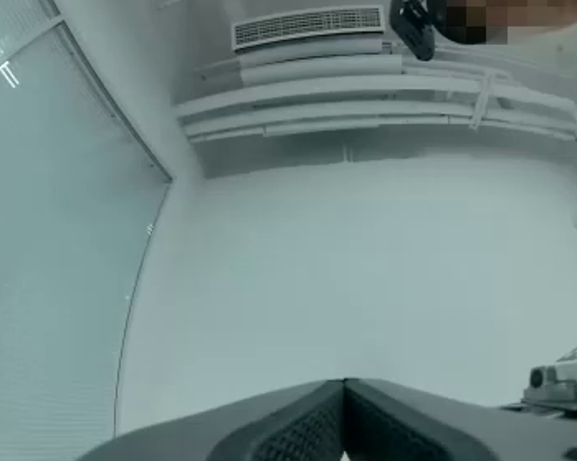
Prompt: is the camera less than 100 in away from the surface at (443, 93)
True or false?
Response: True.

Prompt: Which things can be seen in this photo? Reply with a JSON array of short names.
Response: ["gripper fingers", "white wall", "slatted air vent", "pipes", "large glass-like panel", "black object at the top edge", "pale device at the right edge"]

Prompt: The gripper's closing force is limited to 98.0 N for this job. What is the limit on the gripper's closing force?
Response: 98.0 N

Prompt: Looking at this photo, what's the depth of the slatted air vent at (309, 28)? Answer in inches. Round it. Leave out the unit.
Response: 52

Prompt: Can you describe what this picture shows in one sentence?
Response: A tilted view past dark gripper fingers shows a plain pale wall with pipes and a slatted vent running above it, and a large smooth panel on the left.

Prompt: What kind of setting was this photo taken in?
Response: It is an indoor room with plain pale walls and exposed pipes high up.

